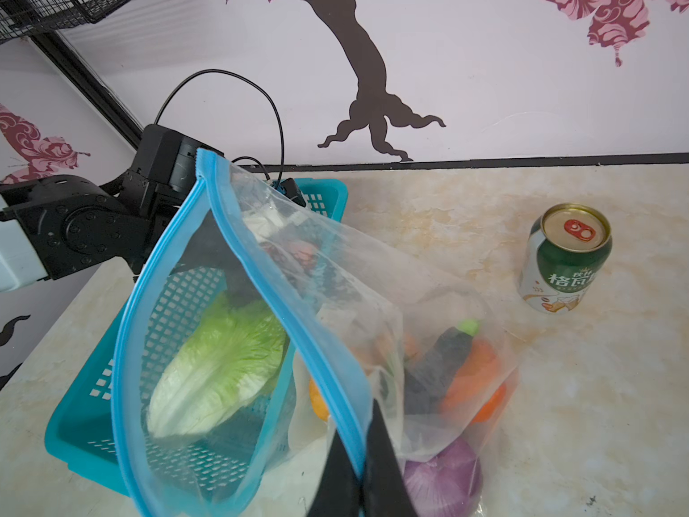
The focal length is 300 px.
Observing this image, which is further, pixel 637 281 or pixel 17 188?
pixel 637 281

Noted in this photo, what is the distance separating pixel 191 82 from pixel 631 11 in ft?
2.270

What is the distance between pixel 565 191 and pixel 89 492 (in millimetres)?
723

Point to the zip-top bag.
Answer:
(351, 287)

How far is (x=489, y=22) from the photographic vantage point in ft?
1.234

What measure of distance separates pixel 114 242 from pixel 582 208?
42.0 centimetres

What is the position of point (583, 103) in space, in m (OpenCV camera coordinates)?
(0.349, -0.211, 0.410)

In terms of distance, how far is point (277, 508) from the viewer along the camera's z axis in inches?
12.78

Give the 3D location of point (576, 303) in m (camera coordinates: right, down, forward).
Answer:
(0.250, 0.044, 0.312)

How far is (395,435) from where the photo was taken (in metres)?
0.132

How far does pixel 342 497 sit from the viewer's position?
62 millimetres

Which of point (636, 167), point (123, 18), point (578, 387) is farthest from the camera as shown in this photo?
point (123, 18)

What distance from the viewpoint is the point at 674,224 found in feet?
1.125

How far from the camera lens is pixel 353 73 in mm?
485

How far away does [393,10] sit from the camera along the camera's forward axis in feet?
1.313

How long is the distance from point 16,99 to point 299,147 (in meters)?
0.507

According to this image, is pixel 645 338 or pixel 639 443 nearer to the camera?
pixel 639 443

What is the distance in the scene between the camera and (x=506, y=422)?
298mm

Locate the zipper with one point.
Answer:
(261,287)
